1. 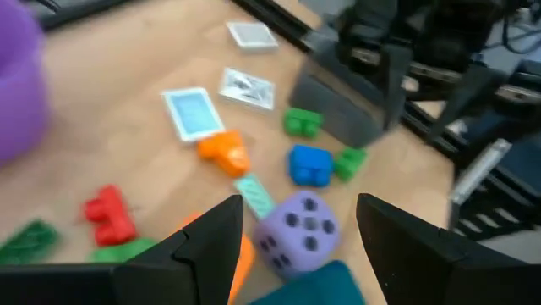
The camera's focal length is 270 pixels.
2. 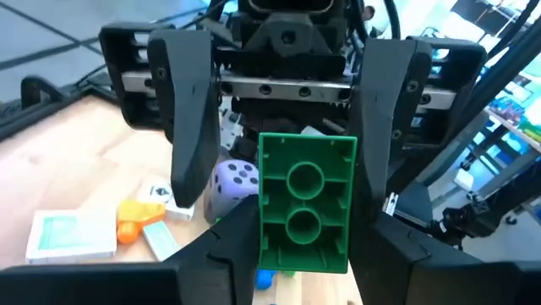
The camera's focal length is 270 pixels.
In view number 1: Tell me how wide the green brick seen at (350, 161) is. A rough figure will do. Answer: 0.05 m
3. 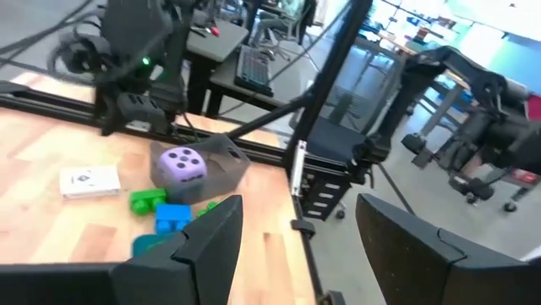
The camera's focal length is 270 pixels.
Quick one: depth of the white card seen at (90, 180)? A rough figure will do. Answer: I'd estimate 0.52 m.
